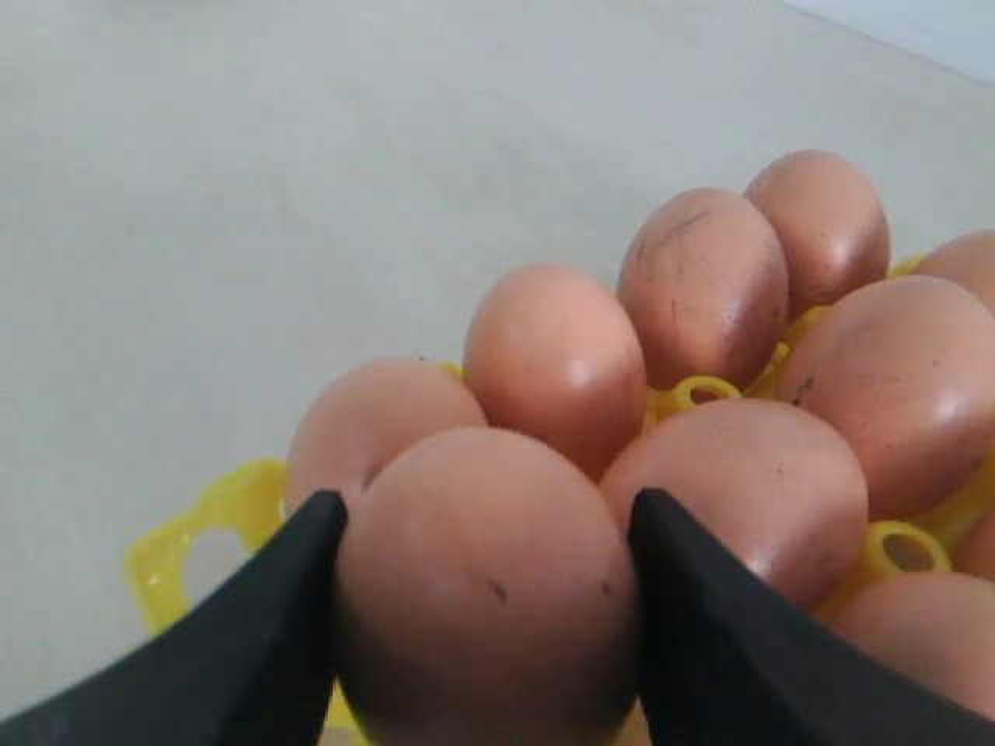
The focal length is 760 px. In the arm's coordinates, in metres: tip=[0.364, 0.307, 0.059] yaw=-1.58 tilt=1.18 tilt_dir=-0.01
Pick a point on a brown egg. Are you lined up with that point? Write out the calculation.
Brown egg: pixel (490, 622)
Spot straight below the gripper: (491, 543)
Gap right in the picture ≈ -0.001 m
Gap up in the picture ≈ -0.024 m
Picture right, in the arm's axes = (cos(yaw), sin(yaw)) = (cos(-1.58), sin(-1.58)) = (-0.009, -1.000)
Picture up, in the arm's axes = (-sin(yaw), cos(yaw)) = (1.000, -0.009)
Move = gap right · picture right + gap up · picture up = -0.001 · (-0.009, -1.000) + (-0.024) · (1.000, -0.009) = (-0.024, 0.001) m
Target = tip + move = (0.364, 0.307) + (-0.024, 0.001) = (0.340, 0.308) m
Length of the move = √((-0.024)² + 0.001²) = 0.024 m
Lined up (within 0.02 m)? 0.024 ≥ 0.02, so no
